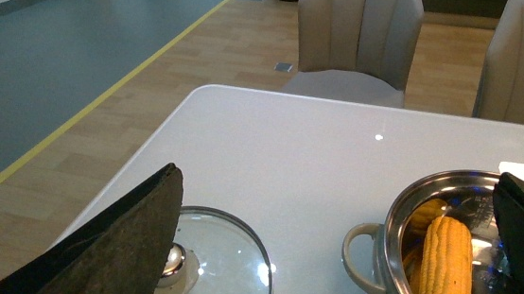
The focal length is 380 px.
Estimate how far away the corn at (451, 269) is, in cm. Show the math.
True span ≈ 4.7 cm
Edges: (421, 268), (471, 270)
Span in pixels = √((471 − 421)² + (270 − 268)²) = 50 px
Depth = focal length × true span ÷ span in pixels = 380 × 4.7 ÷ 50 = 35.7 cm
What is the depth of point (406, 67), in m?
1.450
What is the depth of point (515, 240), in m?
0.090
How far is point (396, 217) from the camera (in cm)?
37.1
